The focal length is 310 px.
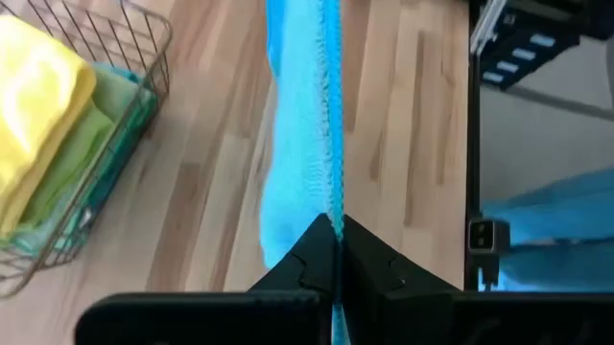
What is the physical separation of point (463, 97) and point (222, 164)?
1.321ft

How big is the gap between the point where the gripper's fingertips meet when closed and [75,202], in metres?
0.304

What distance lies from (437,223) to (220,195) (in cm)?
30.8

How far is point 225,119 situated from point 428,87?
1.068 ft

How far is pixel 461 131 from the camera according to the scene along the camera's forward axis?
0.496 m

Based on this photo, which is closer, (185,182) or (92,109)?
(92,109)

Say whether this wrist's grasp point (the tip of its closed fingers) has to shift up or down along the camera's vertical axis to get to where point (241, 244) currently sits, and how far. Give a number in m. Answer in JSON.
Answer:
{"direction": "down", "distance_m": 0.068}

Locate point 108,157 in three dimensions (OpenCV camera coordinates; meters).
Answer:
(-0.217, -0.019, 0.333)

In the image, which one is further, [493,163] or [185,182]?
[493,163]

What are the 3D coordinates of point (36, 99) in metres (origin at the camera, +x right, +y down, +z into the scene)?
(-0.246, -0.069, 0.278)

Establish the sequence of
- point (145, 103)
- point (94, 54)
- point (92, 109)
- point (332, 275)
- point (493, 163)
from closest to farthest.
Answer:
point (332, 275)
point (92, 109)
point (145, 103)
point (94, 54)
point (493, 163)

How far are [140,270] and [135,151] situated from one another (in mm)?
148

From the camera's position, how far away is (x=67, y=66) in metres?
0.280

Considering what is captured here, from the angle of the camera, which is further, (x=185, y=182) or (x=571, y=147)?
(x=571, y=147)

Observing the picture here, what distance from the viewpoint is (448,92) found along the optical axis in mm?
510

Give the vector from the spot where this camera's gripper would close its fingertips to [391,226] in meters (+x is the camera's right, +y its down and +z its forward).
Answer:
(0.106, 0.053, 0.325)

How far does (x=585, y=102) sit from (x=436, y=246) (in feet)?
6.483

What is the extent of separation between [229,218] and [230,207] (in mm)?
14

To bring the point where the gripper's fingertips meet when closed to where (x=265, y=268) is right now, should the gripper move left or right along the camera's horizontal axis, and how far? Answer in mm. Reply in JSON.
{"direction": "left", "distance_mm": 65}

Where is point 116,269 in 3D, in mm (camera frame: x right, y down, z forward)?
(-224, 110, 359)

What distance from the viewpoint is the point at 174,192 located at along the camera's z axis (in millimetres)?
393

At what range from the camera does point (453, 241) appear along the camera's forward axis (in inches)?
17.55

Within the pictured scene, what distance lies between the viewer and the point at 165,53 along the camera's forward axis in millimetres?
436

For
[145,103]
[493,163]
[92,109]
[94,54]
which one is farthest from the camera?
[493,163]

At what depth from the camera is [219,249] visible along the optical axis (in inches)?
15.18

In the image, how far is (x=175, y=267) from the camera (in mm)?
371

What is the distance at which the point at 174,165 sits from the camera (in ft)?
1.315
